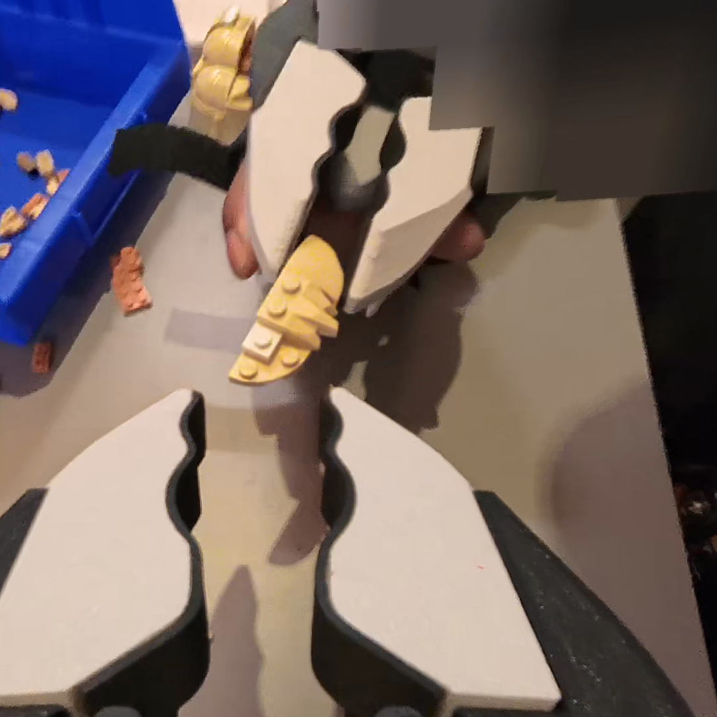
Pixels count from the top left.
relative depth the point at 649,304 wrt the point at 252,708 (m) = 0.14
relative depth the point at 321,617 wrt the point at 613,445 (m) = -0.21
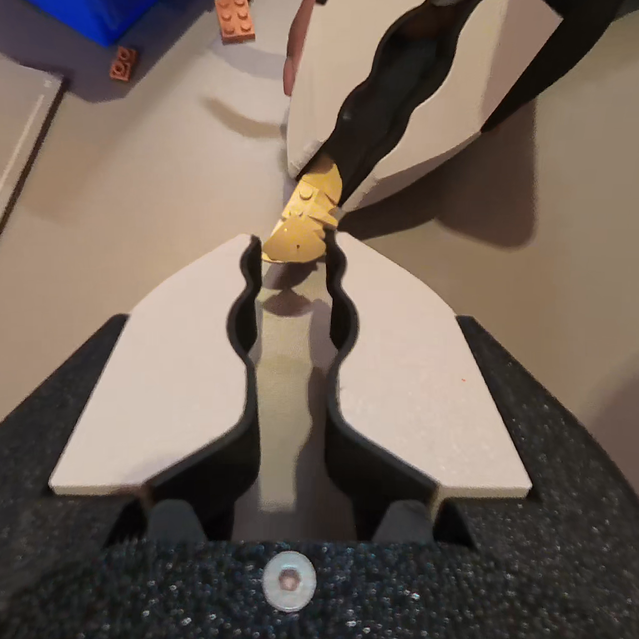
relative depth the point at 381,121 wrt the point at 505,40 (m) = 0.07
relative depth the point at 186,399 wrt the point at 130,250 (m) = -0.10
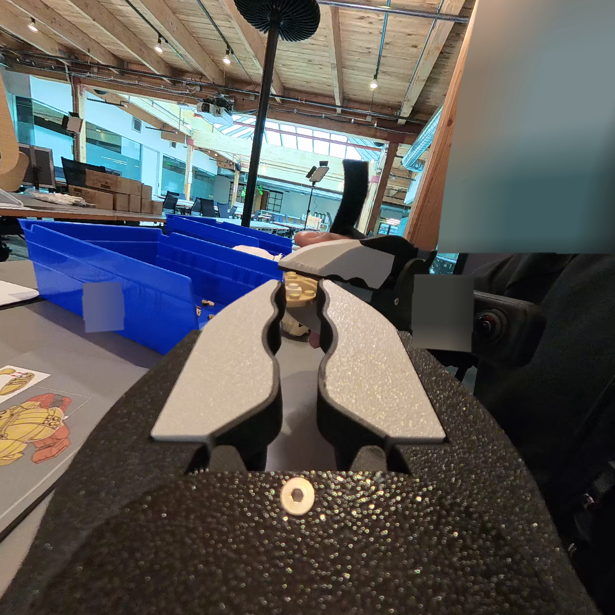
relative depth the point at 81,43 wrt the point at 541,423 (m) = 4.63
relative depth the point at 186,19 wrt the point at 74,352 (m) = 3.81
